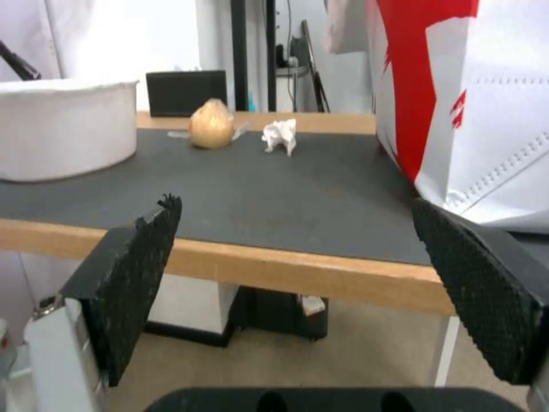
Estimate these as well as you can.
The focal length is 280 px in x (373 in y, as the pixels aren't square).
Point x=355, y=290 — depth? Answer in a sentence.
Measured from the camera, point x=355, y=290 is 0.217 m away.
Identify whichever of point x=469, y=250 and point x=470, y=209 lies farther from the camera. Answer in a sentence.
Measured from the camera, the farther of point x=469, y=250 and point x=470, y=209 is point x=470, y=209.
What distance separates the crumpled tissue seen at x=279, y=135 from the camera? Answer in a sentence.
The crumpled tissue seen at x=279, y=135 lies at roughly 0.480 m from the camera.
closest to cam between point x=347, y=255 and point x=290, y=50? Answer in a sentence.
Measured from the camera, the closer of point x=347, y=255 and point x=290, y=50 is point x=347, y=255.
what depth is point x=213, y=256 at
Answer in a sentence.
Looking through the camera, point x=213, y=256 is about 0.242 m away.
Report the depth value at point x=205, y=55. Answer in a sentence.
Point x=205, y=55 lies at roughly 0.984 m from the camera.
